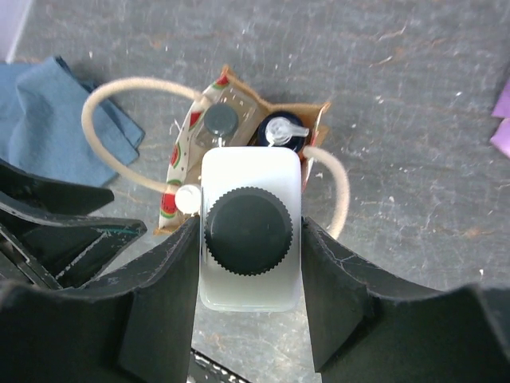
The estimated width of the grey cap located at (220, 117) is 34 mm.
Of the white bottle and the white cap located at (188, 195), the one farther from the camera is the white cap.
distance from the grey cap located at (220, 117) to the white cap located at (188, 195) is roughly 87 mm
